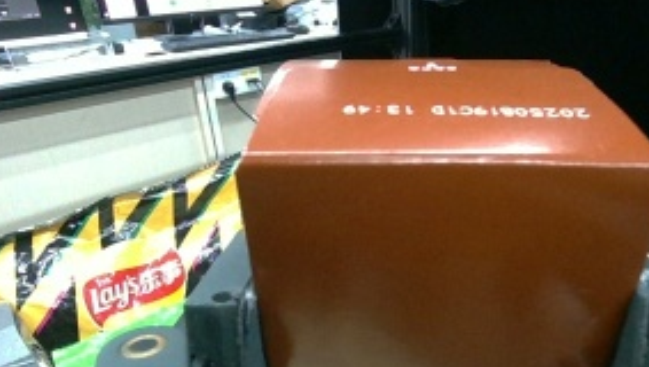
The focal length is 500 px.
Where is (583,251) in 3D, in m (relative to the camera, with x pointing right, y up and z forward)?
(0.036, -0.009, 0.066)

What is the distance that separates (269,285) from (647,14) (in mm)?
1217

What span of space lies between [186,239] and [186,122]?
4.628ft

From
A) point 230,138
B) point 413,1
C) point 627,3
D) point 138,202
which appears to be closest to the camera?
point 138,202

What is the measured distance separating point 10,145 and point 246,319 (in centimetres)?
157.4

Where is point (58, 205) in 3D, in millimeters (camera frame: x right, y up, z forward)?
(-763, -66, 1527)

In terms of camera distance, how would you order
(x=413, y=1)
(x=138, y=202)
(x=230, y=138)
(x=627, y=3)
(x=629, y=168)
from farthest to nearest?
(x=230, y=138)
(x=413, y=1)
(x=627, y=3)
(x=138, y=202)
(x=629, y=168)

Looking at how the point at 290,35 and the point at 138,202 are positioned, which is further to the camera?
the point at 290,35

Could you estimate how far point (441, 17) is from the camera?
1404mm

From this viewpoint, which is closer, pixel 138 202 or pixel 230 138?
pixel 138 202

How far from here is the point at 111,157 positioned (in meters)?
1.569

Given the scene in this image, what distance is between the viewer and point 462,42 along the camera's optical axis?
1.384 m

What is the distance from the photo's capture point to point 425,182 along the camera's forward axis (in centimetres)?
6.3

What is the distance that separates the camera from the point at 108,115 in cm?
153.7

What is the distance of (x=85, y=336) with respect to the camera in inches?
11.45

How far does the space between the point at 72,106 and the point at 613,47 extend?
1408 millimetres

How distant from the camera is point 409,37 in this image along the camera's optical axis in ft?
4.668

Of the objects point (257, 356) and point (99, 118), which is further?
point (99, 118)

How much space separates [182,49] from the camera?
166.1cm

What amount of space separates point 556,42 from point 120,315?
118.3 cm

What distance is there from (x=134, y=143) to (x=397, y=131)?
1641mm

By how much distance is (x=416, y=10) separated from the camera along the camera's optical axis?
1.396 meters

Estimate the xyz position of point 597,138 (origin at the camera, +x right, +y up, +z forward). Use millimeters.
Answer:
(38, 6, 65)
